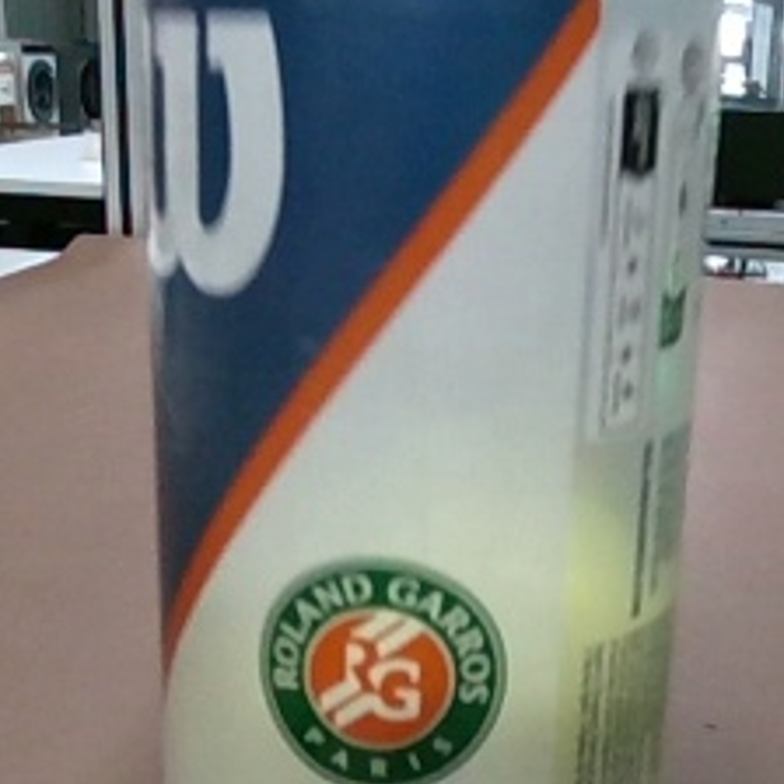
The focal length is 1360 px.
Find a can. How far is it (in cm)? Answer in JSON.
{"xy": [421, 498], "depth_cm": 15.8}
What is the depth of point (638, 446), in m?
0.167
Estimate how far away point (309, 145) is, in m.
0.147
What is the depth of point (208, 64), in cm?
15.0
